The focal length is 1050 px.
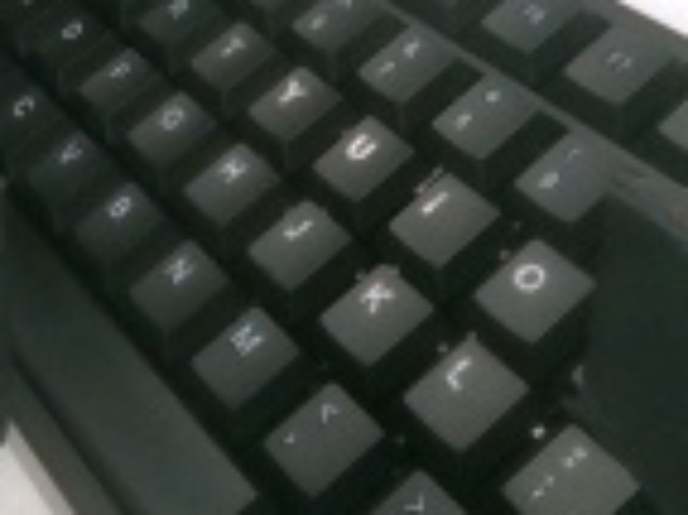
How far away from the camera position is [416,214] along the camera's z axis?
0.566 ft

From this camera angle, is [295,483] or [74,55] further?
[74,55]

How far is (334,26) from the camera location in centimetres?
19.8

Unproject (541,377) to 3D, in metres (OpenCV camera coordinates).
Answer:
(0.028, 0.017, 0.157)

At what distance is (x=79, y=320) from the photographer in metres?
0.178

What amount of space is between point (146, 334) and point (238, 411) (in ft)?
0.080

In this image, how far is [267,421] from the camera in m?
0.163

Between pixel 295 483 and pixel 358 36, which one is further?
pixel 358 36

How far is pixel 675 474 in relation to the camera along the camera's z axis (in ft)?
0.306

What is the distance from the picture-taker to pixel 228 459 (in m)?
0.158

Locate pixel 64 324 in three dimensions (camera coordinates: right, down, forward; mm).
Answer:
(-49, 12, 178)

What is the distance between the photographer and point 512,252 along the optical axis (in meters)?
0.170

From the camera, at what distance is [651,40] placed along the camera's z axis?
0.181 meters

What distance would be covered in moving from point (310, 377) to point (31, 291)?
2.16 inches

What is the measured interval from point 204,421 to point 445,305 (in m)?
0.042

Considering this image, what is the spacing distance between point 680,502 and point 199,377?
89 mm

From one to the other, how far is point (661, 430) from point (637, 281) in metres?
0.013

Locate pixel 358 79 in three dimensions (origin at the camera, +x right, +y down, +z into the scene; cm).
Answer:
(0.2, -3.3, 19.1)

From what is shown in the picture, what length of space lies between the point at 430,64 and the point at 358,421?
67mm

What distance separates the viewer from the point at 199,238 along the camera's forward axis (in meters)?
0.185

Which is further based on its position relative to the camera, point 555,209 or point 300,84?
point 300,84
